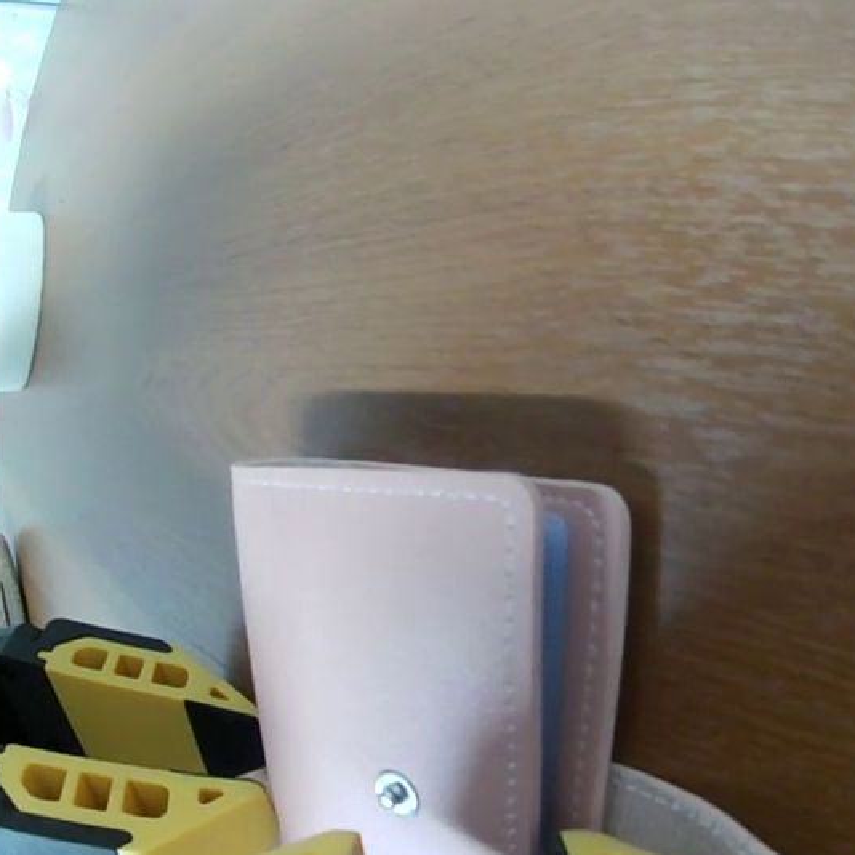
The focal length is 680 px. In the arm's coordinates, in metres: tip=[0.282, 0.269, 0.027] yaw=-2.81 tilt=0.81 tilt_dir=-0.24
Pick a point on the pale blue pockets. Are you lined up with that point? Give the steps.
Pale blue pockets: at (554, 644)
Spot straight below the gripper: (514, 830)
Error right in the image ≈ 0.004 m
Error up in the image ≈ 0.029 m
Image right, in the arm's axes = (cos(yaw), sin(yaw)) = (cos(-2.81), sin(-2.81)) = (-0.946, -0.326)
Image up, in the arm's axes = (-sin(yaw), cos(yaw)) = (0.326, -0.946)
Move = error right × image right + error up × image up = 0.004 × (-0.946, -0.326) + 0.029 × (0.326, -0.946) = (0.006, -0.029) m
Goal = tip + move = (0.282, 0.269) + (0.006, -0.029) = (0.288, 0.240) m
Distance to move = √(0.006² + (-0.029)²) = 0.030 m
Lined up (within 0.02 m)? 0.030 ≥ 0.02, so no
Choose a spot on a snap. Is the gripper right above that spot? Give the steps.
Snap: at (396, 794)
Spot straight below the gripper: (514, 830)
Error right in the image ≈ -0.023 m
Error up in the image ≈ 0.000 m
Image right, in the arm's axes = (cos(yaw), sin(yaw)) = (cos(-2.81), sin(-2.81)) = (-0.946, -0.326)
Image up, in the arm's axes = (-sin(yaw), cos(yaw)) = (0.326, -0.946)
Move = error right × image right + error up × image up = -0.023 × (-0.946, -0.326) + 0.000 × (0.326, -0.946) = (0.022, 0.007) m
Goal = tip + move = (0.282, 0.269) + (0.022, 0.007) = (0.304, 0.276) m
Distance to move = √(0.022² + 0.007²) = 0.023 m
Lined up (within 0.02 m)? 0.023 ≥ 0.02, so no
